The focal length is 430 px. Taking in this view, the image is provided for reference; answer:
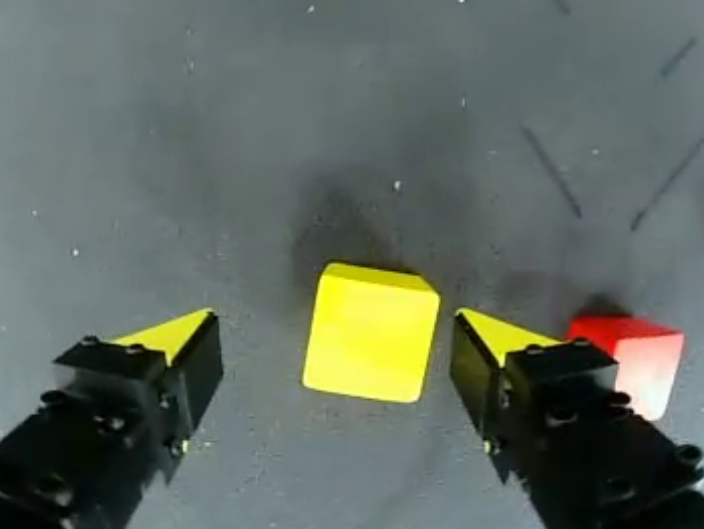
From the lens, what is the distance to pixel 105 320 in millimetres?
136

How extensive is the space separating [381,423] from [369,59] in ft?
0.393

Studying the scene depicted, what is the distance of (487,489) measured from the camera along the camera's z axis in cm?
14.0

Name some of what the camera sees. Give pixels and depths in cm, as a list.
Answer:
- loose yellow cube [373, 330]: 10.1 cm
- red cube [634, 355]: 10.1 cm

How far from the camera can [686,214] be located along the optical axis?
12.6 cm

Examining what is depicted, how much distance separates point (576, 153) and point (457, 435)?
103 millimetres

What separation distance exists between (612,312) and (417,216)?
80 millimetres

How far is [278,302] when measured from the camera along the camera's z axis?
0.436 ft

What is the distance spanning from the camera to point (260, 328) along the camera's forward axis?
134mm

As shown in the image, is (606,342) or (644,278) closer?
(606,342)

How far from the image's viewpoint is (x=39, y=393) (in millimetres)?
142

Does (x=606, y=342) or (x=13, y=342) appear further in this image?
(x=13, y=342)

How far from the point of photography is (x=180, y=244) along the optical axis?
13.2 centimetres

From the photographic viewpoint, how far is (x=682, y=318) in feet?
0.431

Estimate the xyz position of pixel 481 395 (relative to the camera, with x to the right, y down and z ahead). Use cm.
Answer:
(2.8, 3.0, 8.9)

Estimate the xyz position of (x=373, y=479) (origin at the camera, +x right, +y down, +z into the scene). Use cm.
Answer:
(0.7, 7.9, 14.0)

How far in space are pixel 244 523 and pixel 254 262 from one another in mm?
109
